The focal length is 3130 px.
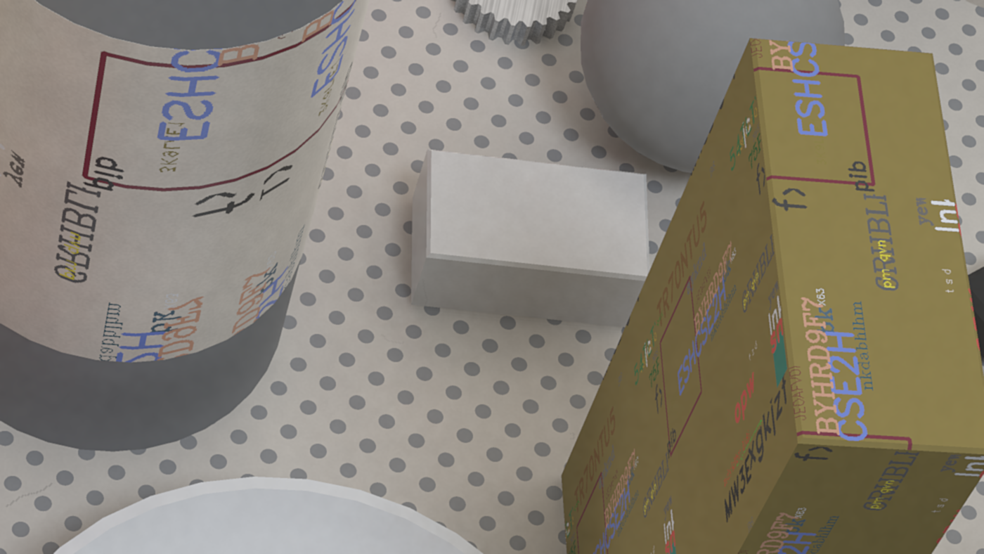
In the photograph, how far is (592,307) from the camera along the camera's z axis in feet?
2.525

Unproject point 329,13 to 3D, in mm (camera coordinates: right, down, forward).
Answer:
(-32, -52, 616)

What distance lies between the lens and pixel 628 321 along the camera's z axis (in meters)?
0.692

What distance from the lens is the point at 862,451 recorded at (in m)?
0.563

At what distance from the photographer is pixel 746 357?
1.957 ft

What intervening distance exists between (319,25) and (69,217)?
7.5 cm

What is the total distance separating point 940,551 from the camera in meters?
0.760

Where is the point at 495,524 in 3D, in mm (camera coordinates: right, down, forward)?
(1, 59, 740)

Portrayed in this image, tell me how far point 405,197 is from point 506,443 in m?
0.073

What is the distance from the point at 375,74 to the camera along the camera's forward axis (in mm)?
806

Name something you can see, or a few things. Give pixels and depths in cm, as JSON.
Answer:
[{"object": "block", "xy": [528, 238], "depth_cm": 75.9}]

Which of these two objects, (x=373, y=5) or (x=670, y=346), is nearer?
(x=670, y=346)

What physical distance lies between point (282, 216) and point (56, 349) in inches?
2.44

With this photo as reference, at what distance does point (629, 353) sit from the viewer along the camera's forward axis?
69.0 centimetres

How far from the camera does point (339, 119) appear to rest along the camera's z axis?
796 mm

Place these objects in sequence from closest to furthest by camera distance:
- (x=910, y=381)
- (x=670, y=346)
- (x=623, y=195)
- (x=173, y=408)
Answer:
(x=910, y=381)
(x=670, y=346)
(x=173, y=408)
(x=623, y=195)

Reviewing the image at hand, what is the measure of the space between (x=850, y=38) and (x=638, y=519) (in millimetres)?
219

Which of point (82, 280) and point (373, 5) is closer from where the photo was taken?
point (82, 280)
